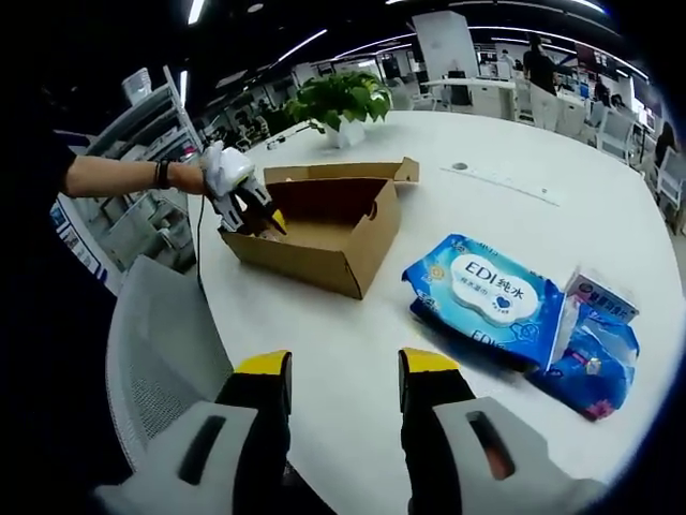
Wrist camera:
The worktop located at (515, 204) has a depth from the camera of 31.6 cm.
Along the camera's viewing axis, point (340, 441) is 16.7 cm out.
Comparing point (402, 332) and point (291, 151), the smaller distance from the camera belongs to point (402, 332).
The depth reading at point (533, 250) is 24.3 cm.
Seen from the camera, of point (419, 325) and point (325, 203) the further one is point (325, 203).
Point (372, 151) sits 65.1 cm from the camera.
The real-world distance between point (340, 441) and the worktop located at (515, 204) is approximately 44.3 cm.
